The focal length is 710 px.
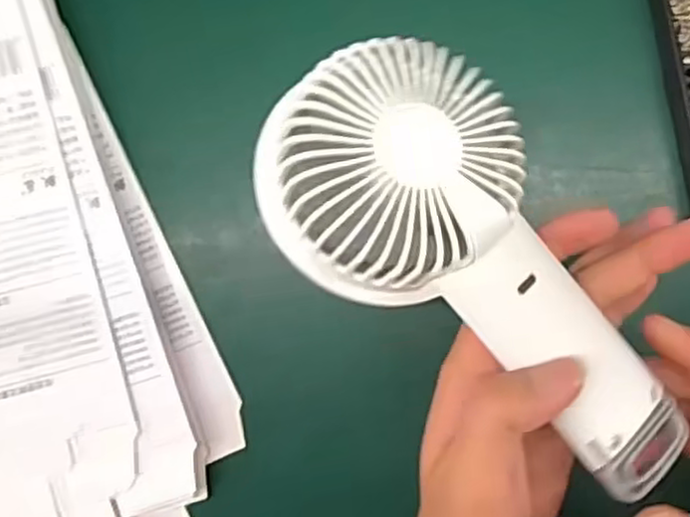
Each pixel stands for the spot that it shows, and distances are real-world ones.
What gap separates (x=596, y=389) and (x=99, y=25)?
0.289m

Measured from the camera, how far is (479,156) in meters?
0.229

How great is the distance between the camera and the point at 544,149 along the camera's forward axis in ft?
1.105

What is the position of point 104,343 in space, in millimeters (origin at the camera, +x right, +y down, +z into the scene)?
(-102, 38, 351)

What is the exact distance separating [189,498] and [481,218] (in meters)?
0.213

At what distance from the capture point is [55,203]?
1.159 feet

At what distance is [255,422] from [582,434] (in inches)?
6.99

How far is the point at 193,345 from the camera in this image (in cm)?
36.1

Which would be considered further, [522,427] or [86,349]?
[86,349]

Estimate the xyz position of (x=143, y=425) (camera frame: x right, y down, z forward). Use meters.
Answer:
(-0.085, 0.075, 0.348)

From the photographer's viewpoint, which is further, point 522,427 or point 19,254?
point 19,254

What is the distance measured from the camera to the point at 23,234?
13.91 inches

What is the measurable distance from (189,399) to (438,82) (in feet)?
0.660

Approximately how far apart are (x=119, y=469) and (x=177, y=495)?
0.091ft

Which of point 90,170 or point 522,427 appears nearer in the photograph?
point 522,427

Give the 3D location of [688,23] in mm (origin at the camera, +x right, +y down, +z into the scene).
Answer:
(157, -108, 299)

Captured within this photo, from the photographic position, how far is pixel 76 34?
14.67 inches

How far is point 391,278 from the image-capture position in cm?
24.1

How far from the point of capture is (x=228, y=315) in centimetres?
36.4

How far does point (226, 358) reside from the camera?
1.189ft
